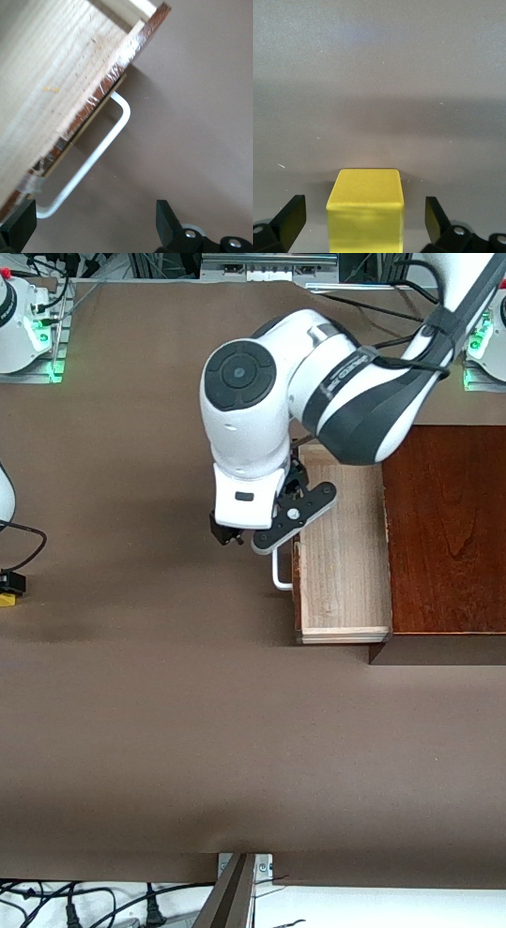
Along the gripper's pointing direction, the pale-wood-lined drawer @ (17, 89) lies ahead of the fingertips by 0.09 m.
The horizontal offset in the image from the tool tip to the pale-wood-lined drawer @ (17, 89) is 0.10 m to the left.
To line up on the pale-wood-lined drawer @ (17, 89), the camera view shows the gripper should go up.
